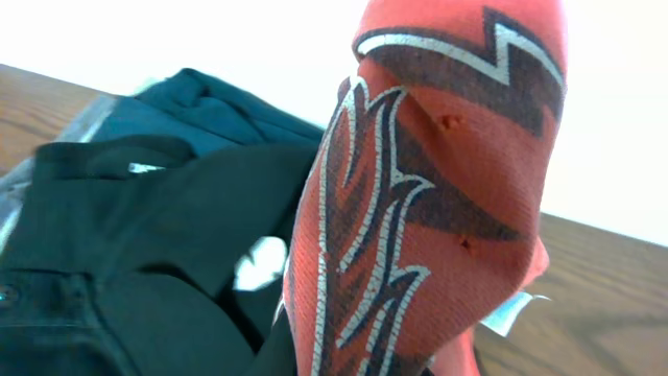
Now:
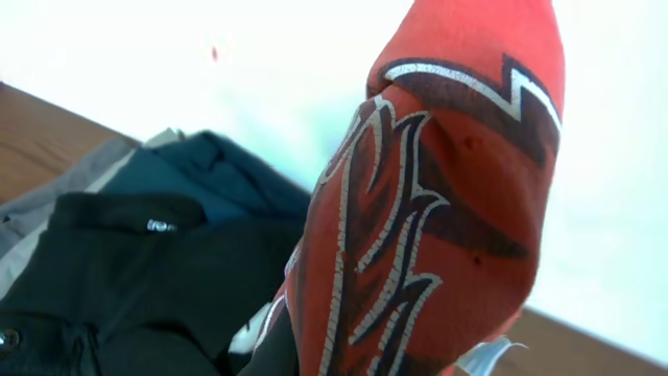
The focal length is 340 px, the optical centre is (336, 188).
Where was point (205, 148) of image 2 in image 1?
[187, 85]
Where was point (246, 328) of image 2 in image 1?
[249, 259]
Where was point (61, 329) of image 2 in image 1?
[58, 282]
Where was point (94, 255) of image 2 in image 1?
[77, 204]
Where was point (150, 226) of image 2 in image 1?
[132, 169]
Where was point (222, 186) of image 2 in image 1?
[210, 122]
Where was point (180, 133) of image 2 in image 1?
[166, 79]
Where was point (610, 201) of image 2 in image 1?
out of view
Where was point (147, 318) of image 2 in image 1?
[140, 261]
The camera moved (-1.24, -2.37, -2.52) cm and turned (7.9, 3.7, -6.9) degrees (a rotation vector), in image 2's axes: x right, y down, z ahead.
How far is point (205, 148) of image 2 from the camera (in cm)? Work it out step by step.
Match in image 1: (187, 85)
Lens distortion: small
Without the rotation = (187, 85) rotated by (-7.9, -3.7, 6.9) degrees = (177, 114)
Shift in y = 114 - 148 = -34 px
Pixels from centre = 114 - 188 = -74 px
Depth = (focal length * move down - pixels from centre * move ahead) / shift = (340 * (-2.37) - (-74) * (-2.52)) / (-34) = (-805.8 - 186.48) / (-34) = -992.28 / (-34) = 29.2 cm
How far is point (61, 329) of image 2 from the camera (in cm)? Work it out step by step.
Match in image 1: (58, 282)
Lens distortion: small
Without the rotation = (58, 282) rotated by (-7.9, -3.7, 6.9) degrees = (-8, 302)
Shift in x = -8 - 61 = -69 px
Pixels from centre = -8 - 336 = -344 px
Depth = (focal length * move right - pixels from centre * move ahead) / shift = (340 * (-1.24) - (-344) * (-2.52)) / (-69) = (-421.6 - 866.88) / (-69) = -1288.48 / (-69) = 18.7 cm
